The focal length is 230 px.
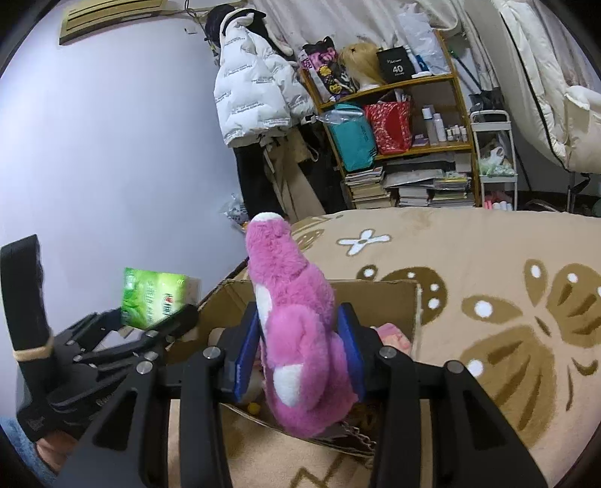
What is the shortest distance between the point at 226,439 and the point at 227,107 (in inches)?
41.19

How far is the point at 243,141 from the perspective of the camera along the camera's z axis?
890 mm

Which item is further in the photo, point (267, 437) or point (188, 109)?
point (188, 109)

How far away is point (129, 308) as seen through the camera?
0.519ft

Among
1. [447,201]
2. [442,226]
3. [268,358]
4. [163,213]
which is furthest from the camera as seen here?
[163,213]

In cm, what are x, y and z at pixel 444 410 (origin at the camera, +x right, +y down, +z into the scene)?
(4.5, 5.0, 4.9)

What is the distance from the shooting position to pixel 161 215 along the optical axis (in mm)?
1040

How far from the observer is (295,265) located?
0.11 m

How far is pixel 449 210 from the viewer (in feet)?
1.44

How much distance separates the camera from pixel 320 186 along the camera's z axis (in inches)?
48.63

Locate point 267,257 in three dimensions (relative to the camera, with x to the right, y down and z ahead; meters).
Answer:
(-0.016, 0.004, 0.114)

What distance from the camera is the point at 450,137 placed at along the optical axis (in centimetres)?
83.3

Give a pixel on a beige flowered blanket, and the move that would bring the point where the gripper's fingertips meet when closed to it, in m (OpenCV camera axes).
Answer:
[470,263], offset (0.269, -0.014, 0.165)

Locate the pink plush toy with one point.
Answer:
[296, 337]

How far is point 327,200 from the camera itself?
126.1 centimetres

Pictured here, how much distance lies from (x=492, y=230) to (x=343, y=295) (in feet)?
1.13

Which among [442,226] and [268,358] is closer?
[268,358]

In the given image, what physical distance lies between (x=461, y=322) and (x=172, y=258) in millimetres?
1237

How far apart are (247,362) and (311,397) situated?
0.03m
